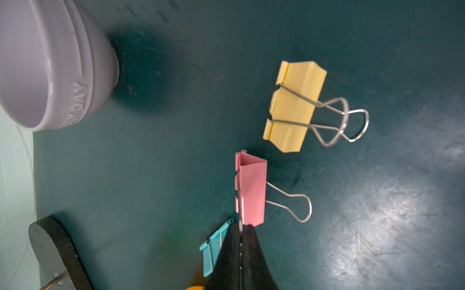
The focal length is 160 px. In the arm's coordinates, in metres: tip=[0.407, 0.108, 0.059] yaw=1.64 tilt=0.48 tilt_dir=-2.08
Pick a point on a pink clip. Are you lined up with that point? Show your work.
Pink clip: pixel (251, 190)
Spot straight below the gripper: (253, 206)
Gap right in the image ≈ -0.002 m
Gap up in the image ≈ 0.012 m
Image right, in the arm's axes = (cos(yaw), sin(yaw)) = (cos(1.64), sin(1.64)) = (-0.069, 0.998)
Image up, in the arm's axes = (-sin(yaw), cos(yaw)) = (-0.998, -0.069)
Move = gap right * image right + gap up * image up = -0.002 * (-0.069, 0.998) + 0.012 * (-0.998, -0.069) = (-0.012, -0.003) m
Target = tip + move = (0.407, 0.108) + (-0.012, -0.003) = (0.395, 0.105) m
Length of the move = sqrt((-0.012)^2 + (-0.003)^2) = 0.012 m
Lined up (within 0.02 m)? 0.012 < 0.02, so yes
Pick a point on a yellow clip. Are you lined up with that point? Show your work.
Yellow clip: pixel (294, 105)
Spot straight below the gripper: (253, 206)
Gap right in the image ≈ 0.023 m
Gap up in the image ≈ 0.070 m
Image right, in the arm's axes = (cos(yaw), sin(yaw)) = (cos(1.64), sin(1.64)) = (-0.069, 0.998)
Image up, in the arm's axes = (-sin(yaw), cos(yaw)) = (-0.998, -0.069)
Move = gap right * image right + gap up * image up = 0.023 * (-0.069, 0.998) + 0.070 * (-0.998, -0.069) = (-0.071, 0.018) m
Target = tip + move = (0.407, 0.108) + (-0.071, 0.018) = (0.336, 0.126) m
Length of the move = sqrt((-0.071)^2 + 0.018^2) = 0.073 m
Lined up (within 0.02 m)? 0.073 >= 0.02, so no
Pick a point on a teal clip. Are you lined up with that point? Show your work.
Teal clip: pixel (213, 249)
Spot straight below the gripper: (253, 206)
Gap right in the image ≈ -0.040 m
Gap up in the image ≈ -0.056 m
Image right, in the arm's axes = (cos(yaw), sin(yaw)) = (cos(1.64), sin(1.64)) = (-0.069, 0.998)
Image up, in the arm's axes = (-sin(yaw), cos(yaw)) = (-0.998, -0.069)
Move = gap right * image right + gap up * image up = -0.040 * (-0.069, 0.998) + (-0.056) * (-0.998, -0.069) = (0.059, -0.036) m
Target = tip + move = (0.407, 0.108) + (0.059, -0.036) = (0.466, 0.072) m
Length of the move = sqrt(0.059^2 + (-0.036)^2) = 0.069 m
Lined up (within 0.02 m)? 0.069 >= 0.02, so no
